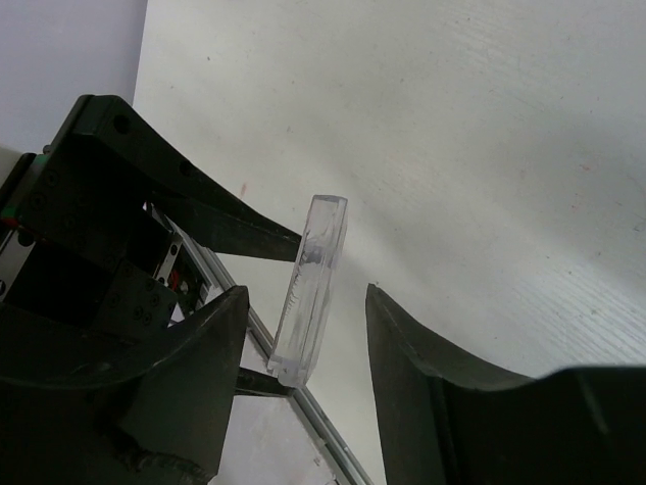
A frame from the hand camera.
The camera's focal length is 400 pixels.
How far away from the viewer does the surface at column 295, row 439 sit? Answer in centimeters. 42.1 centimeters
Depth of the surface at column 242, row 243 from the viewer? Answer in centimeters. 21.1 centimeters
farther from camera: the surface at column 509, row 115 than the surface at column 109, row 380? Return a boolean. True
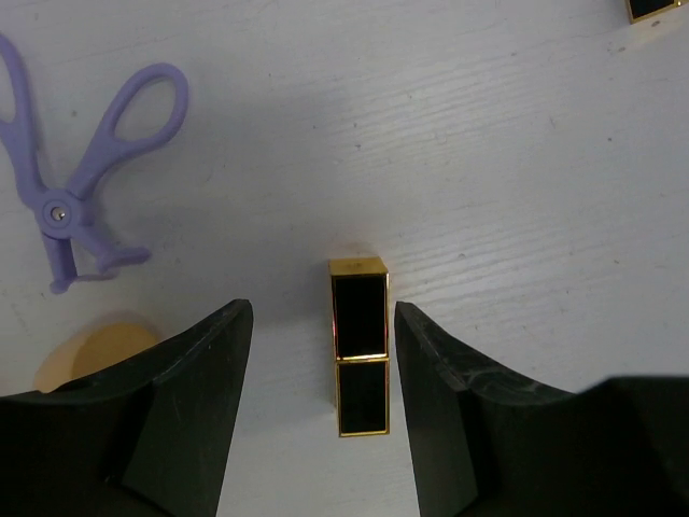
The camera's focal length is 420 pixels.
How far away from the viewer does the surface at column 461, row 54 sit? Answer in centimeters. 16.4 centimeters
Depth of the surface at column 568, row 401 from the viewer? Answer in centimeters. 4.0 centimeters
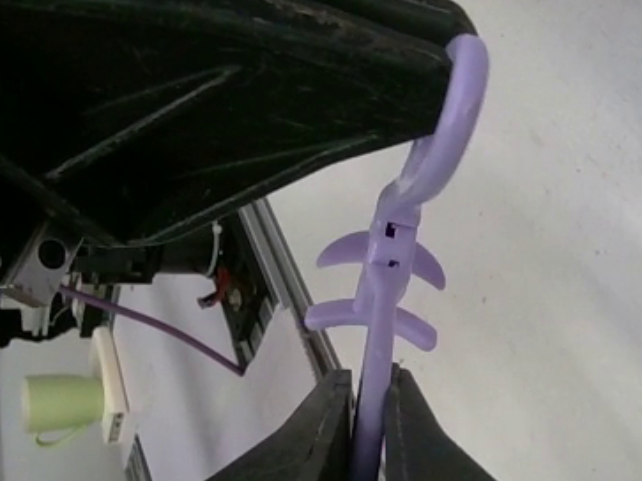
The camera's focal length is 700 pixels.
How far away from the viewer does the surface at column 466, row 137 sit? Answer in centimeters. 11.6 centimeters
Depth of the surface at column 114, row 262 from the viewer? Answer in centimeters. 57.0 centimeters
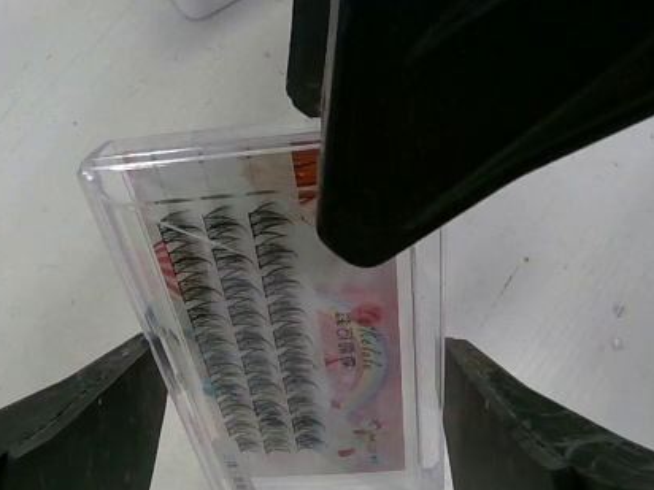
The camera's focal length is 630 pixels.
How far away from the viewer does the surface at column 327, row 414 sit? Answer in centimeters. 14.5 centimeters
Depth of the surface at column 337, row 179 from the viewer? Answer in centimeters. 8.8 centimeters
